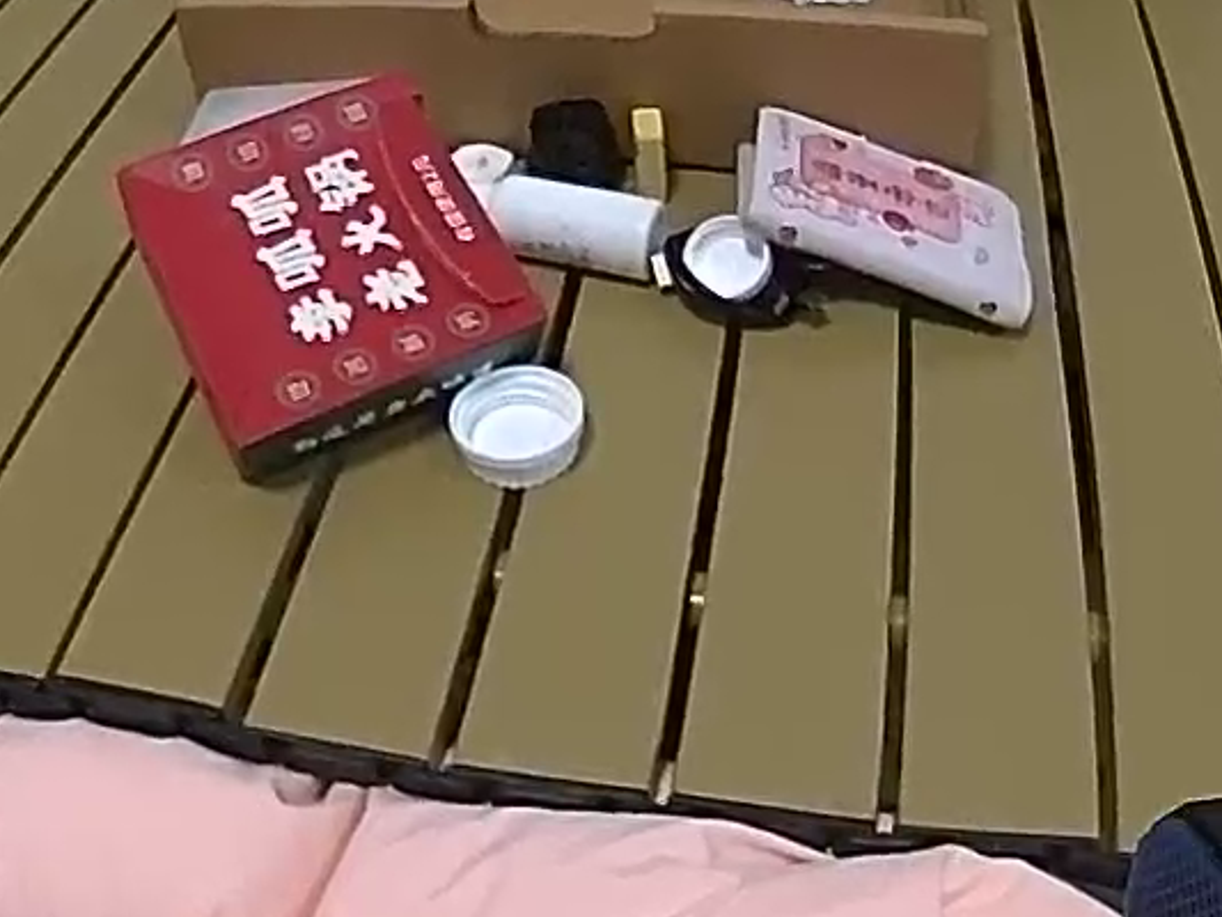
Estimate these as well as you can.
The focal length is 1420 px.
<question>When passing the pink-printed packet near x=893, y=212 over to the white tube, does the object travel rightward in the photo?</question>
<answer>No.</answer>
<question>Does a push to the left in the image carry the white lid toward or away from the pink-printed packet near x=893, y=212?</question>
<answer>Away from.</answer>
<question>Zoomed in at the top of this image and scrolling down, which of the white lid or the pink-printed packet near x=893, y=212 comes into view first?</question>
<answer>The pink-printed packet.</answer>
